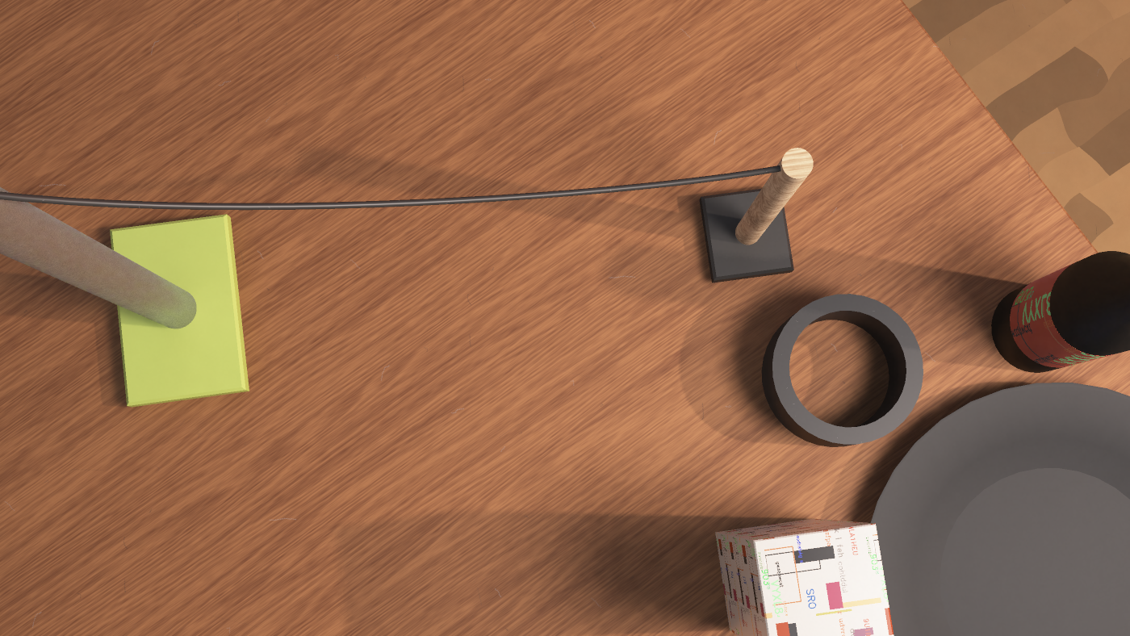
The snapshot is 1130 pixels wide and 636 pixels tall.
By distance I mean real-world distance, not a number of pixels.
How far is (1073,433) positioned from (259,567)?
551 mm

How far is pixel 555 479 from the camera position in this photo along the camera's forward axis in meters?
0.95

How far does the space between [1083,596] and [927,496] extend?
124 mm

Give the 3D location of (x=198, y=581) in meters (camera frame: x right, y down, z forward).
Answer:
(-0.244, 0.176, 0.938)

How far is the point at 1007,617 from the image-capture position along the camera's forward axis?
36.69 inches

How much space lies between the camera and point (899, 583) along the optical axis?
0.93m

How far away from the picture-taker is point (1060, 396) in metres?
0.93

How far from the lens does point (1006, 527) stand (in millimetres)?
940

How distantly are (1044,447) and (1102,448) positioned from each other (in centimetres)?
3.8

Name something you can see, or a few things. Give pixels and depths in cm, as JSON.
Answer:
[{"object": "box", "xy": [805, 579], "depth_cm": 75.8}]

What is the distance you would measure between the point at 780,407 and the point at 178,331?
0.40 metres

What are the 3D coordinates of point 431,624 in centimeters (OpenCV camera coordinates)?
(-8.9, 20.4, 93.5)

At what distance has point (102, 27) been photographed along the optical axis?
3.236ft

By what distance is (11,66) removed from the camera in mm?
982

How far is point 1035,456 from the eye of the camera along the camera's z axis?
3.094 feet
